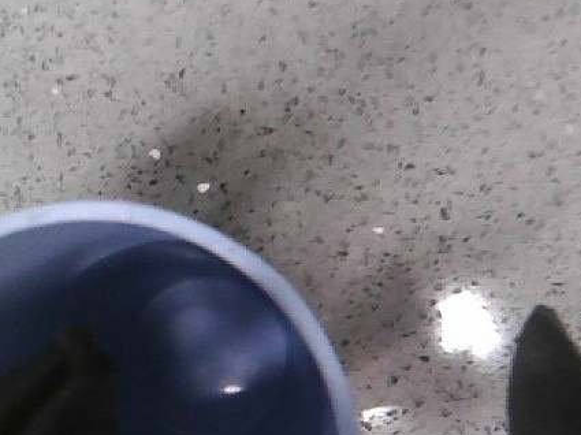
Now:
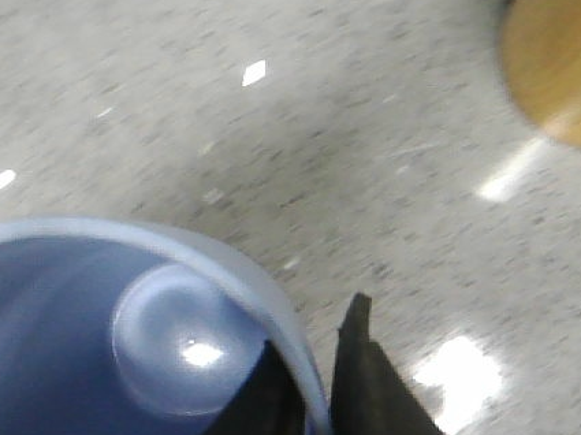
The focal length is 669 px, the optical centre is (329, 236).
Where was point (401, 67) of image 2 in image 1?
out of view
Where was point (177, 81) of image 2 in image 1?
out of view
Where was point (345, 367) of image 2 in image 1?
on the gripper
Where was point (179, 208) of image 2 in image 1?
out of view
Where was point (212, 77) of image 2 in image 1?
out of view
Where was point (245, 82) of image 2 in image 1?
out of view
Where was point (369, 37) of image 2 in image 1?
out of view
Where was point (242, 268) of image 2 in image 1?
moved
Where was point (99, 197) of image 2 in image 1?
out of view
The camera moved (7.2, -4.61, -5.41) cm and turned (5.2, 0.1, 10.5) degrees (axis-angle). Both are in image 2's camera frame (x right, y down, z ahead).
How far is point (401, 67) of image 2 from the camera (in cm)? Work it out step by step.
Same point in image 1: out of view, so can't triangulate
Estimated depth: about 27.3 cm
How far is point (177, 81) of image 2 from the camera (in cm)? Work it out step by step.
Same point in image 1: out of view, so can't triangulate
Estimated depth: about 27.4 cm
